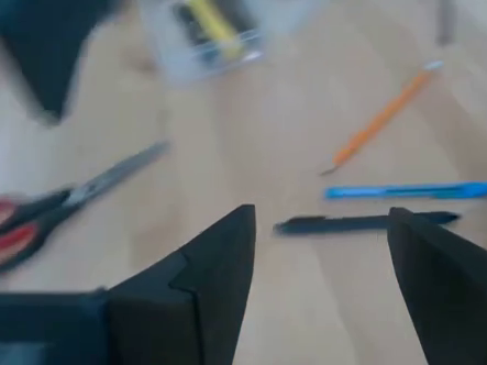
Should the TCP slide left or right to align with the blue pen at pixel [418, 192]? right
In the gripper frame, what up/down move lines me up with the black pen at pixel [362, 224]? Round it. 9cm down
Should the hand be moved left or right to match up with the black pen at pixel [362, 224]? right
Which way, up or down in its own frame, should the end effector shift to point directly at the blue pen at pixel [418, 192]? down
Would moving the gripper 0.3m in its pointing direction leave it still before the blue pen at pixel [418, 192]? no
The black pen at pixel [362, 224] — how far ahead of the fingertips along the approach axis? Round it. 15cm
